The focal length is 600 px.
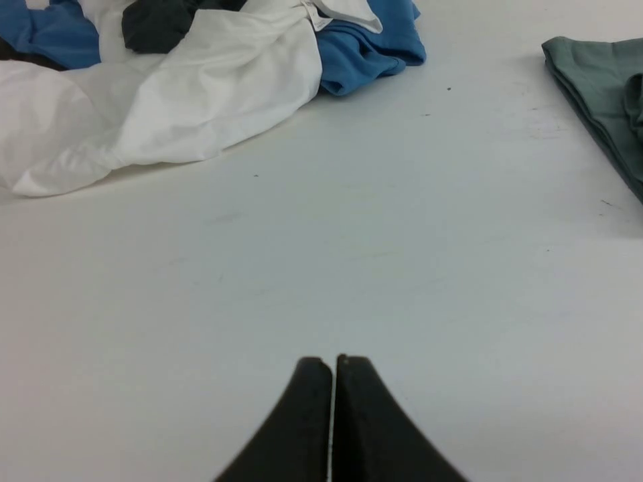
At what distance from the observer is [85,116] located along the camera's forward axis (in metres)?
0.458

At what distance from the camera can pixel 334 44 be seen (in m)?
0.502

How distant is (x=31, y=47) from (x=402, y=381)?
47.5 cm

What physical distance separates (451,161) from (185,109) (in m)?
0.191

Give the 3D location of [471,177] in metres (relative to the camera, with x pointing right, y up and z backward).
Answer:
(0.098, 0.042, -0.393)

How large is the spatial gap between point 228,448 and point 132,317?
100 millimetres

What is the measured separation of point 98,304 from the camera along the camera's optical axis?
1.071 ft

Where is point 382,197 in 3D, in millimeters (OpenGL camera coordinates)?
(38, 27, -384)

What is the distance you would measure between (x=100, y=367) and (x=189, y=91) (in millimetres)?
227

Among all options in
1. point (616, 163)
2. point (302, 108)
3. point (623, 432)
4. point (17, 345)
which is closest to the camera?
point (623, 432)

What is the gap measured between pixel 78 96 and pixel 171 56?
0.290 ft

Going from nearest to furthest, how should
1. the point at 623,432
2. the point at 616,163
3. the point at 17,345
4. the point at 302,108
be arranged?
the point at 623,432 → the point at 17,345 → the point at 616,163 → the point at 302,108

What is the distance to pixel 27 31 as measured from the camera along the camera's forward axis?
0.585m

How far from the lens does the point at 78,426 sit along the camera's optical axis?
0.267 m

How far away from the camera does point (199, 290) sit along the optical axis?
1.079ft

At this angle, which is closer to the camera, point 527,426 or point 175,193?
point 527,426

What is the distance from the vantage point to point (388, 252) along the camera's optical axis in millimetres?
342

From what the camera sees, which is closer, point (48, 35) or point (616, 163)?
point (616, 163)

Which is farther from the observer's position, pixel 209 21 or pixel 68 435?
pixel 209 21

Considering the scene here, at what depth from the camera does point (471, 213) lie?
0.363m

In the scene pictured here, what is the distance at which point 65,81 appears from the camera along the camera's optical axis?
0.492 meters

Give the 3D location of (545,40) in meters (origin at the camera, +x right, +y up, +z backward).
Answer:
(0.204, 0.183, -0.556)

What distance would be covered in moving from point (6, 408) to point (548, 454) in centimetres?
23.7
